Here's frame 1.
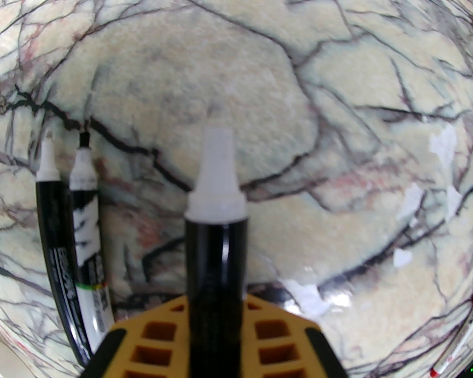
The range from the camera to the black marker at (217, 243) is 4.8 cm.
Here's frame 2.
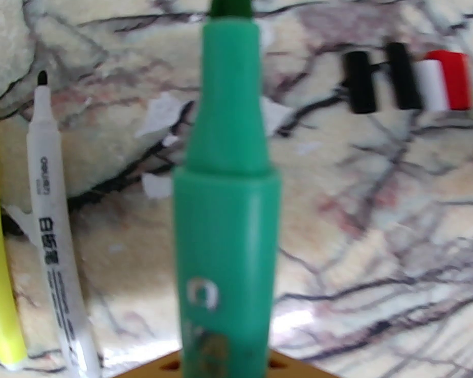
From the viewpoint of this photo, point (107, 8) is 12.9 cm away.
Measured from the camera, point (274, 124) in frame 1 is 9.9 cm away.
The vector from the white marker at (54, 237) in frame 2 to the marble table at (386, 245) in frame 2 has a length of 16.2 cm.
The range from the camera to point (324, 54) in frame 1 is 9.7 cm.
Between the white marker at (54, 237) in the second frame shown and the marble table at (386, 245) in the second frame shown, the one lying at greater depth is the marble table.
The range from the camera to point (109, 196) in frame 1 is 10.3 cm.
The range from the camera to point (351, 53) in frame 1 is 9.6 cm.
